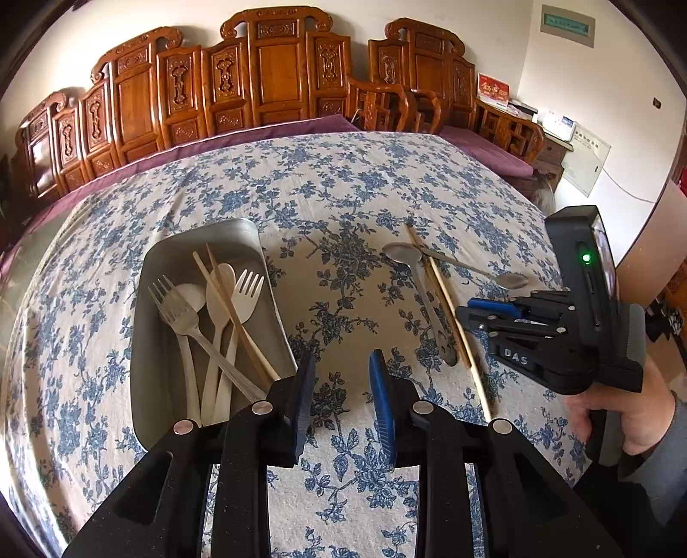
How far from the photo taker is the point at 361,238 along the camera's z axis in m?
0.317

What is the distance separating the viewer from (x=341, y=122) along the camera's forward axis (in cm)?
99.3

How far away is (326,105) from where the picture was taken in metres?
1.036

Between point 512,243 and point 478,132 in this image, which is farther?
point 478,132

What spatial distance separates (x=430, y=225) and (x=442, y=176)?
0.194 meters

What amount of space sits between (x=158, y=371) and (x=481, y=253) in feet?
1.272

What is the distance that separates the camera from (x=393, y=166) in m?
0.467

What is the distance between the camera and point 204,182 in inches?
16.06

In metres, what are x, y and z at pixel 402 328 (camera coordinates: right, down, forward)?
(0.055, 0.034, 0.239)

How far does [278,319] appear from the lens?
0.231 metres

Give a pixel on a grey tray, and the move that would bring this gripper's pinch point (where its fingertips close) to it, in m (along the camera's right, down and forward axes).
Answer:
(193, 241), offset (-0.154, -0.088, 0.109)

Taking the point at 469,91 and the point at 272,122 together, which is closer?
the point at 272,122

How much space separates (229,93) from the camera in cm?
85.6

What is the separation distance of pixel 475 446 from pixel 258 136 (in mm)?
1115

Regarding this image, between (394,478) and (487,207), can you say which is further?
(487,207)

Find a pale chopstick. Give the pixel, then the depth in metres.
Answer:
[460, 339], 0.230 metres

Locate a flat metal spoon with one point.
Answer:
(404, 253)

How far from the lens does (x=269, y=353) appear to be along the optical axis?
0.704ft

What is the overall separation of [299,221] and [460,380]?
265 millimetres

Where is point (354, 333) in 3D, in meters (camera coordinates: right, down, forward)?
(0.010, 0.037, 0.234)
